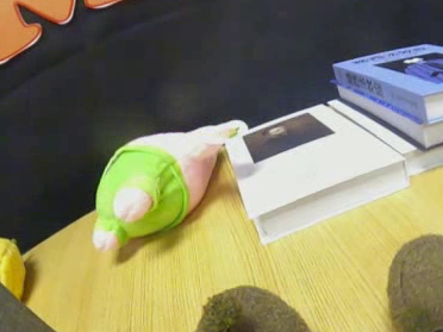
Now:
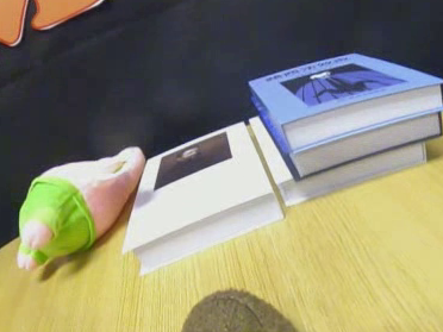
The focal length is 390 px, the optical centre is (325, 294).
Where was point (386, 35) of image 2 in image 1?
[435, 30]
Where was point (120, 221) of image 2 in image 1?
[209, 198]
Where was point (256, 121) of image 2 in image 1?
[338, 103]
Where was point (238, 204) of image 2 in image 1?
[368, 171]
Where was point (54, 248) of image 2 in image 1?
[143, 223]
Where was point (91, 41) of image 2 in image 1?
[147, 22]
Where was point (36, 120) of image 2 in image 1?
[85, 103]
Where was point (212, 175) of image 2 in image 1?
[321, 148]
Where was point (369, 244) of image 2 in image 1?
out of view
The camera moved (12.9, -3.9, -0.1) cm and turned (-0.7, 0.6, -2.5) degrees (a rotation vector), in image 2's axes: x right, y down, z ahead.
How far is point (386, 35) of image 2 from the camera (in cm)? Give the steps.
In image 1: (435, 30)
Lens distortion: too large to triangulate
Depth: about 59.2 cm
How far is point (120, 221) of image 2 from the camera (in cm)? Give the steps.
In image 1: (209, 198)
Lens distortion: too large to triangulate
Depth: about 47.2 cm
